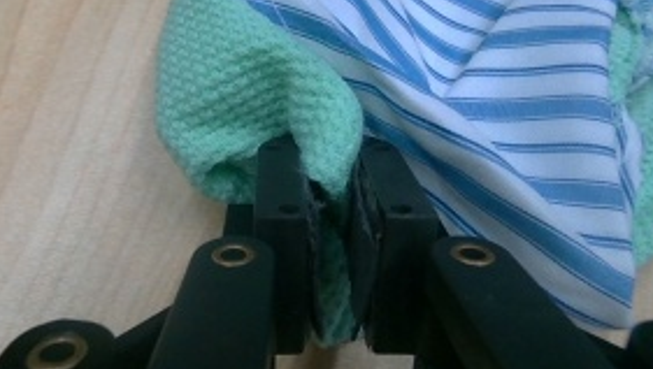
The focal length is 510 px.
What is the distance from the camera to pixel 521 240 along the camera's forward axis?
0.094 meters

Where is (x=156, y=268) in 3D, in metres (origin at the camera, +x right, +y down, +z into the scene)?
(-0.037, 0.018, 0.106)

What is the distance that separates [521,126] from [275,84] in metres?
0.052

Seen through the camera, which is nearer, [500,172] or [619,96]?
[500,172]

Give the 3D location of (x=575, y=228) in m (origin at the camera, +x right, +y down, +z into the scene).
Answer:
(0.045, 0.008, 0.095)

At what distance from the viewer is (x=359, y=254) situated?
0.089m

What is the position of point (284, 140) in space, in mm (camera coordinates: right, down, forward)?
(-8, -9, 98)

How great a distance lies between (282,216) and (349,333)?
0.036m

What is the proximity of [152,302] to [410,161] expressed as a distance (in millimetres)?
61

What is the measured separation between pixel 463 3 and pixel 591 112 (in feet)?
0.147

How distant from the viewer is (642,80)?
0.126 metres

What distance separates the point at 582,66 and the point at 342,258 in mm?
62

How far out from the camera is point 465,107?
0.111 metres

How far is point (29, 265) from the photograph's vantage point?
103 millimetres

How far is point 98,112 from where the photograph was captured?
0.119 meters

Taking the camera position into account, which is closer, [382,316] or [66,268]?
[382,316]

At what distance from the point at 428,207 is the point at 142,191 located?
6.6 cm

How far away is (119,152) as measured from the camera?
11.5 cm

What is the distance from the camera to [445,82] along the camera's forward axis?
0.116 m

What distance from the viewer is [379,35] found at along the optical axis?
0.107 metres
